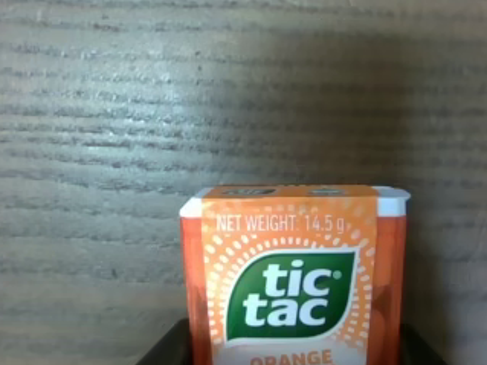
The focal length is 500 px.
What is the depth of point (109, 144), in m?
0.096
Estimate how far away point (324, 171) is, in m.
0.097
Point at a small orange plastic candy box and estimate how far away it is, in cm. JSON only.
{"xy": [293, 248], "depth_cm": 7.3}
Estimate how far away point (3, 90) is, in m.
0.094
